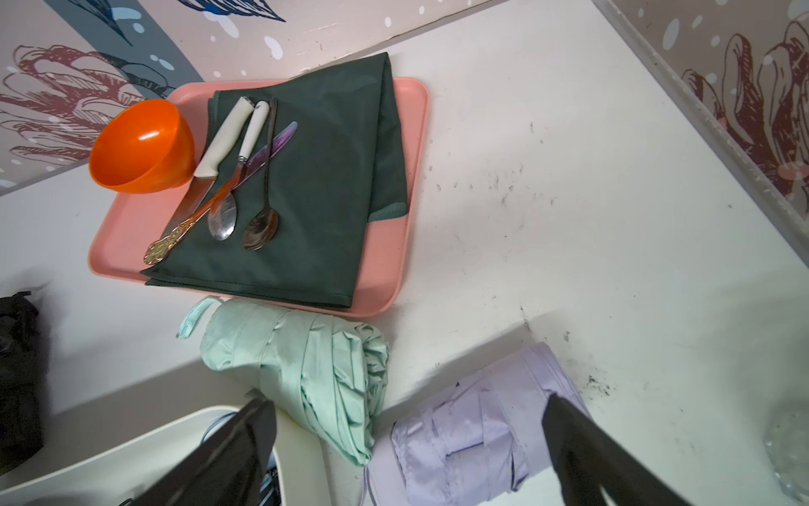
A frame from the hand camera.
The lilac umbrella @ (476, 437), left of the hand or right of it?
right
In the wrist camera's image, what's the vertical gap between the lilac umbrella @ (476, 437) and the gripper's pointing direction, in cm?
down by 10.0 centimeters
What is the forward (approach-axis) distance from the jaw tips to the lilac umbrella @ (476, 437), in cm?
approx. 5.4 centimeters
